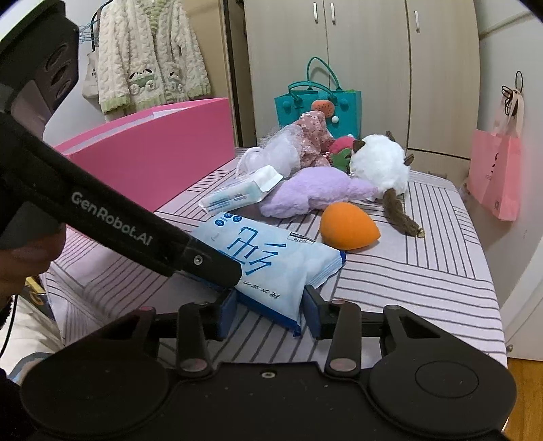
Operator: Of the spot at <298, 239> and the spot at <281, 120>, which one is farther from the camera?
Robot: Comparing the spot at <298, 239> and the spot at <281, 120>, the more distant object is the spot at <281, 120>.
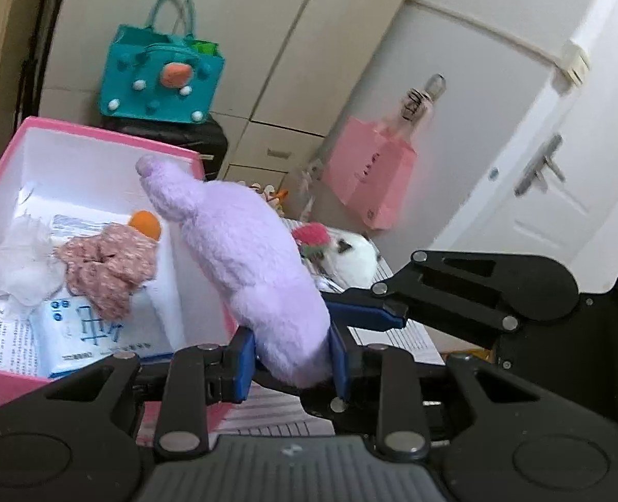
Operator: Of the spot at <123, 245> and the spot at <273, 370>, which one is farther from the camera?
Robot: Comparing the spot at <123, 245> and the spot at <273, 370>, the more distant object is the spot at <123, 245>.
